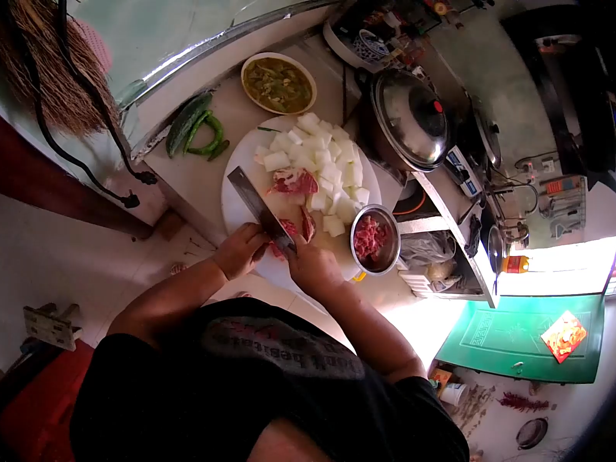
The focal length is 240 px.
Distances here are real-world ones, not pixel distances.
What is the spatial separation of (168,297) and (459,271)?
5.561 feet

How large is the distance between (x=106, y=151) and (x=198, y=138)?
0.199m

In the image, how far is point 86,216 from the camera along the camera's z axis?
559 mm

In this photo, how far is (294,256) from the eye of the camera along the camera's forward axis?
0.367m

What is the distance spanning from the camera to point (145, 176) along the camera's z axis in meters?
0.388

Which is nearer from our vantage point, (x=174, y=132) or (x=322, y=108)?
(x=174, y=132)

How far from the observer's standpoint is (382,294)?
169.9cm

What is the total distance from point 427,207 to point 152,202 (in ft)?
3.954

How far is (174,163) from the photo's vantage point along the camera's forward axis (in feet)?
1.346

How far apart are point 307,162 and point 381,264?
1.017 ft

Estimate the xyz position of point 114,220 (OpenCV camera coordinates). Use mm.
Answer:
(-819, -36, 760)

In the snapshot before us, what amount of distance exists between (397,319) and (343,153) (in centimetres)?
164.9

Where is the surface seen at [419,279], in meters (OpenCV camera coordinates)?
(0.788, 0.348, 1.518)

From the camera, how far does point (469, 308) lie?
1986mm

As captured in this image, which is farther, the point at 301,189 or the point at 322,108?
the point at 322,108

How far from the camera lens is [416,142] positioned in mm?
614

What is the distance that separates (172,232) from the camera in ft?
3.346

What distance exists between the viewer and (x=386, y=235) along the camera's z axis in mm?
593

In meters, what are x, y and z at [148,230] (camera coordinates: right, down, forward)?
(-0.759, 0.003, 0.943)

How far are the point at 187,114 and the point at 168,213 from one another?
30.06 inches
